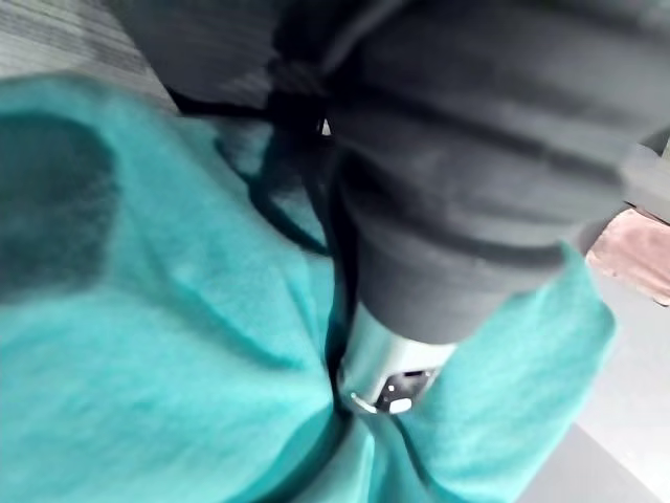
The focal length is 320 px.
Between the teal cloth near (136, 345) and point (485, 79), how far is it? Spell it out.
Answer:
Eight centimetres
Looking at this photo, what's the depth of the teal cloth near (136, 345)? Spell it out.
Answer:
Six centimetres
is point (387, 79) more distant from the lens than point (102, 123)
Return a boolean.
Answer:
False
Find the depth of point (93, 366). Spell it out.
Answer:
Six centimetres
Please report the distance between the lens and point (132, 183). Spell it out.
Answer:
Seven centimetres
